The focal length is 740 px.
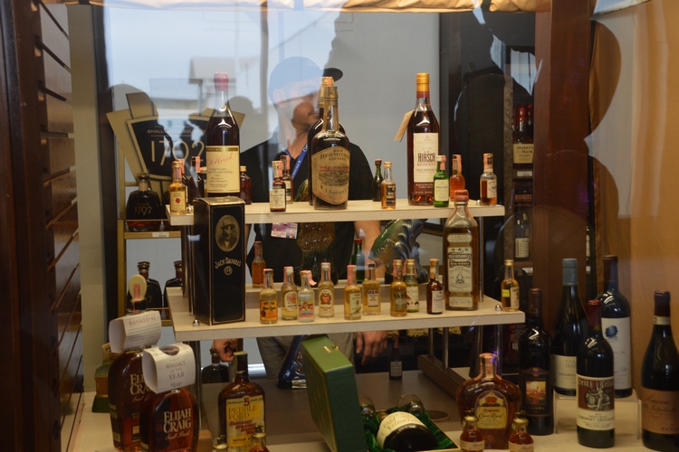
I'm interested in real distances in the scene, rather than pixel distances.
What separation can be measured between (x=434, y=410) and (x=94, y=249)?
1161 mm

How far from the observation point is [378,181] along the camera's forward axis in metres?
2.28

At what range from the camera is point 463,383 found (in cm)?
202

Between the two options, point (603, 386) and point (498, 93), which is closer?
point (603, 386)

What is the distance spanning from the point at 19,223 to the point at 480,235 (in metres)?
1.22

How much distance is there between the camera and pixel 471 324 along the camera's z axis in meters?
2.03

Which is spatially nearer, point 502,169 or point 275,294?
point 275,294

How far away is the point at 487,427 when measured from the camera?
1969mm

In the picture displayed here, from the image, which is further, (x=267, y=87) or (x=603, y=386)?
(x=267, y=87)

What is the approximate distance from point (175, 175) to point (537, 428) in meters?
1.22

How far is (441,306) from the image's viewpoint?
2.04 m

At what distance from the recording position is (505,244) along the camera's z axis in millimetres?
2572

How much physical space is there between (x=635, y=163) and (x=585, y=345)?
2.42 ft

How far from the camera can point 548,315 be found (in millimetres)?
2441

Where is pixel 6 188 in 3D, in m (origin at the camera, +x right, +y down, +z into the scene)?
(-0.65, -0.07, 1.45)

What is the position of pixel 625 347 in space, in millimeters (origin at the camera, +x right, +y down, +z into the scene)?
(847, 361, 2186)

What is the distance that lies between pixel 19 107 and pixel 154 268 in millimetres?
965

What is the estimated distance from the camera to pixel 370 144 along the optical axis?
2441 millimetres

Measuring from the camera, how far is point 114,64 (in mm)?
2262

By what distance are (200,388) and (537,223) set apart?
1.23 meters

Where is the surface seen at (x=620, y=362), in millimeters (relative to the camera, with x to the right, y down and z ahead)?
(838, 406, 2197)
